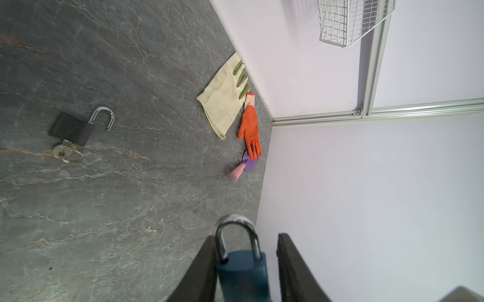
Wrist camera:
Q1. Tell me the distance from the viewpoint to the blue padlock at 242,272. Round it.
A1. roughly 8 centimeters

